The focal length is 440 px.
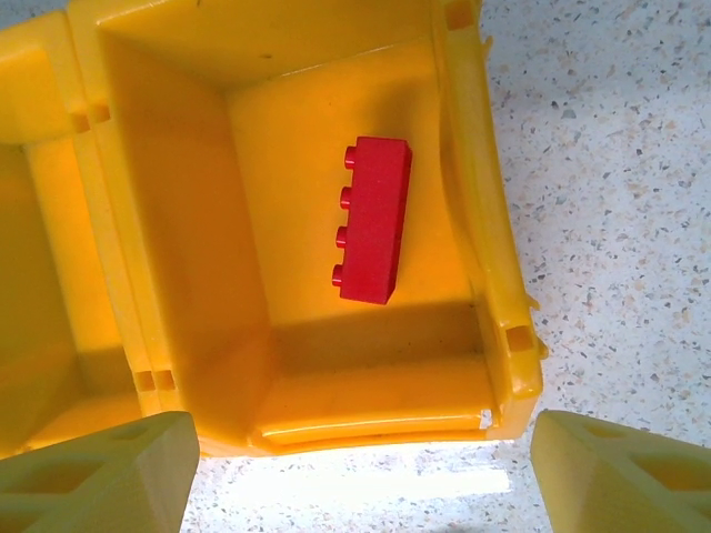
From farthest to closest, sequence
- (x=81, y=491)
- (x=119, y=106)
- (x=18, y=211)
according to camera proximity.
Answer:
(x=18, y=211), (x=119, y=106), (x=81, y=491)

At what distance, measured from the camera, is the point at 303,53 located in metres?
0.182

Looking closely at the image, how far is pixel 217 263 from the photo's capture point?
0.172 metres

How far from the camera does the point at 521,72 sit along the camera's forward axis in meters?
0.180

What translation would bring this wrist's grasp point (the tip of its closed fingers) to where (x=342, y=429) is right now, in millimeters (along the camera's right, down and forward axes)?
(-7, 28, 80)

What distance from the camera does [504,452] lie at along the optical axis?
20.7 cm

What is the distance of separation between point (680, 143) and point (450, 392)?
0.136 meters

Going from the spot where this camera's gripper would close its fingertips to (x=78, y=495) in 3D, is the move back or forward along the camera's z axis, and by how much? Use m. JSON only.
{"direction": "back", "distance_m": 0.034}

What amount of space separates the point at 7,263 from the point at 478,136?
0.229 metres

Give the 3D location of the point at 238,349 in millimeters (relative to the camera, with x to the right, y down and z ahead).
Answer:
(-48, 32, 177)

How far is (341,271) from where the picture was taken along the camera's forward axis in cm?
17.7

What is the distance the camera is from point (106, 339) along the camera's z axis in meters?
0.239

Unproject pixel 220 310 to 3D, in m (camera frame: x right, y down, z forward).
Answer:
(-0.053, 0.015, 0.168)

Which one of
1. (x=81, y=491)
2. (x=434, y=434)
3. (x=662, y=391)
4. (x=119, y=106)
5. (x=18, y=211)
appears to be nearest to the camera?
(x=81, y=491)

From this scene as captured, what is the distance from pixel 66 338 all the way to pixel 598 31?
0.297 metres

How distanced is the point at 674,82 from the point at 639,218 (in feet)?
0.176

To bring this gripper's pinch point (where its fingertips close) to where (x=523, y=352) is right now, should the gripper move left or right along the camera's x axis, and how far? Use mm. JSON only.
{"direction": "right", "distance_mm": 45}

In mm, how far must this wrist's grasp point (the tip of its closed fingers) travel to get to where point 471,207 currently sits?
67

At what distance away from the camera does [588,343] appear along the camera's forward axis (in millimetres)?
191

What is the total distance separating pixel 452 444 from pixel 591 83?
172 millimetres

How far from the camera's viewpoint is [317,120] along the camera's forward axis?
0.647ft

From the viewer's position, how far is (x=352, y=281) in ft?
0.571

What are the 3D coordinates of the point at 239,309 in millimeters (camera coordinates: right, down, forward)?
(-50, 16, 183)

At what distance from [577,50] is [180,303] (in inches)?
7.15

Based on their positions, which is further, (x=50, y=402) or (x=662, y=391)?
(x=50, y=402)

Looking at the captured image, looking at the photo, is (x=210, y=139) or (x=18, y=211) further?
(x=18, y=211)

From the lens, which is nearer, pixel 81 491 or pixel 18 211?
pixel 81 491
